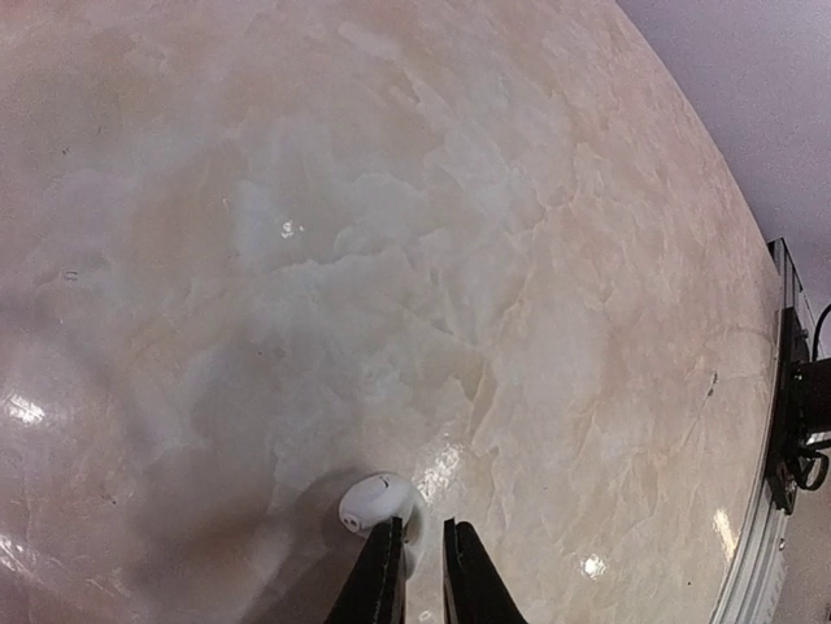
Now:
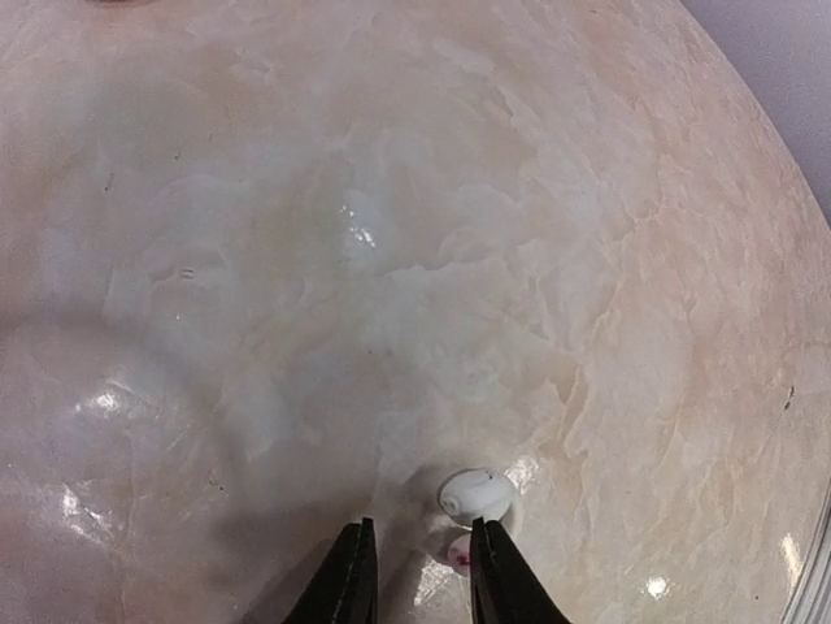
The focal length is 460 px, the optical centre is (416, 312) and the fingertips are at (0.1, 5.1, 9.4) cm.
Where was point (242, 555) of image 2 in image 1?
[143, 572]
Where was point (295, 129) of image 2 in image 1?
[187, 119]
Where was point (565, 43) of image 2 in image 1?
[481, 28]
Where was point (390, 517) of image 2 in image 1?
[290, 527]
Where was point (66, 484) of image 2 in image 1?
out of view
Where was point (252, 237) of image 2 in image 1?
[139, 233]
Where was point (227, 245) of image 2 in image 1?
[113, 243]
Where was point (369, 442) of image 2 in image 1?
[263, 448]
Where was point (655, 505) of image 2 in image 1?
[574, 499]
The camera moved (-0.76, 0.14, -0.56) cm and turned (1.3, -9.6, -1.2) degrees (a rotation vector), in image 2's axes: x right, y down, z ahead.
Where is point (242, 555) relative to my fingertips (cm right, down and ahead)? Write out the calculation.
Same point in image 1: (143, 572)
Lens distortion: too large to triangulate
Estimated depth: about 9.0 cm
Right of the camera: about -4.0 cm
Down from the camera: about 5.6 cm
From the fingertips = (right, down, depth) - fingertips = (-4.0, 5.6, 9.0) - (0.1, 5.1, 9.4) = (-4.1, 0.5, -0.4) cm
Would the fingertips close on that exact spot? maybe
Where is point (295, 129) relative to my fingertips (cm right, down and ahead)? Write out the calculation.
Same point in image 1: (187, 119)
Lens distortion: too large to triangulate
Estimated depth: about 12.2 cm
Right of the camera: about -3.5 cm
Down from the camera: about -5.3 cm
From the fingertips = (right, down, depth) - fingertips = (-3.5, -5.3, 12.2) - (0.1, 5.1, 9.4) = (-3.6, -10.4, 2.8) cm
Would the fingertips close on that exact spot? no
